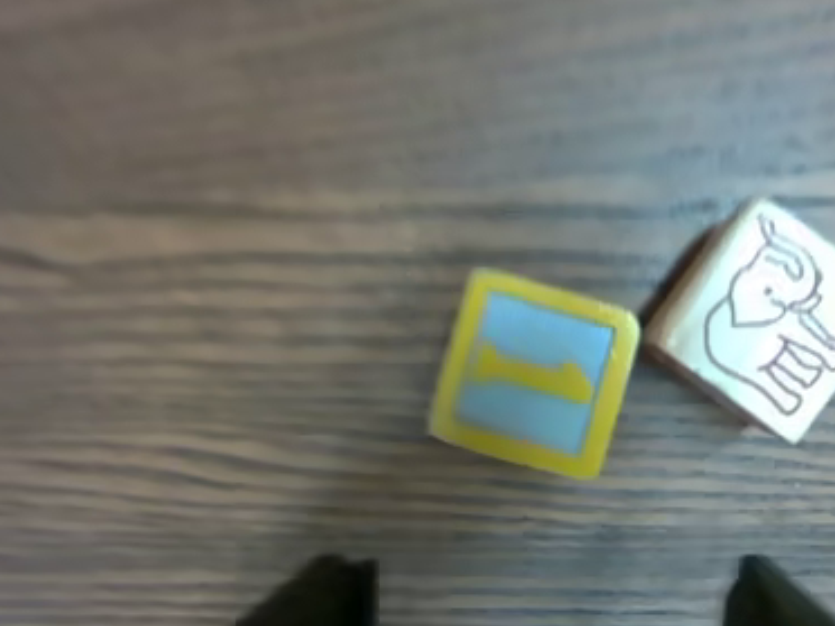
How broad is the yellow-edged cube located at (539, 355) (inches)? Approximately 1.2 inches
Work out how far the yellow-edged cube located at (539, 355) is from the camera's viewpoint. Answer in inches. Approximately 4.8 inches
